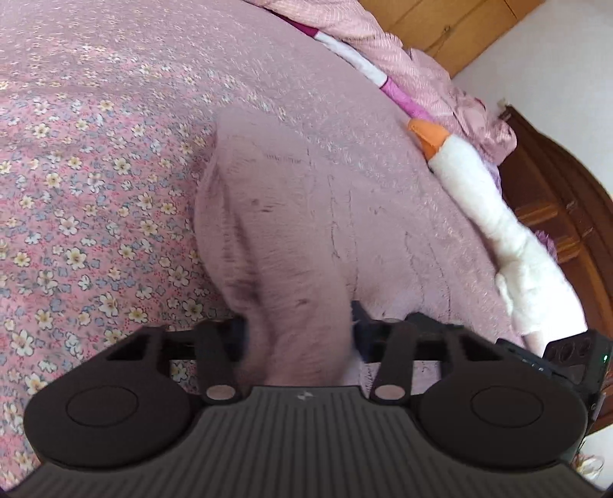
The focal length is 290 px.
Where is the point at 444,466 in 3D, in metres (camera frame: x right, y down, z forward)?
(0.025, 0.041, 0.035)

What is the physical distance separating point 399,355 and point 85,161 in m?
0.186

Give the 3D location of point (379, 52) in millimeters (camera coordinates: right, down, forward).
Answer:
(239, -625, 776)

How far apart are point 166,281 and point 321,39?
899 millimetres

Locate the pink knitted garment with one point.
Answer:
(307, 215)

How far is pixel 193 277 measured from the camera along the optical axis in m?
0.143

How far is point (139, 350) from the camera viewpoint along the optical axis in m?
0.079

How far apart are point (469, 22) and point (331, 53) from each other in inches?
90.44

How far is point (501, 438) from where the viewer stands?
0.123 feet

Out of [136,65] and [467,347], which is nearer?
[467,347]

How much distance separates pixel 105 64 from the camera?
0.167m

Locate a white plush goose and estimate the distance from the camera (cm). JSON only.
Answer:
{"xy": [494, 215], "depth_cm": 56.2}

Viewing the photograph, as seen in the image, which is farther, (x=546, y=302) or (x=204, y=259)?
(x=546, y=302)

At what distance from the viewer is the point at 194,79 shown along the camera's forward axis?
0.232 metres

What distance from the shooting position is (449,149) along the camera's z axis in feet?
1.857

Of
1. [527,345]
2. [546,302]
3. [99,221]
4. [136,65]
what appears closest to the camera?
[99,221]

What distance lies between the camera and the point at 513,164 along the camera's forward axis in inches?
54.20

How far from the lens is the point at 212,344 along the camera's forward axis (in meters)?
0.082

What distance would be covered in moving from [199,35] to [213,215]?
1.035 ft

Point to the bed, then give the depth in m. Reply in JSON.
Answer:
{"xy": [77, 161], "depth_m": 0.124}
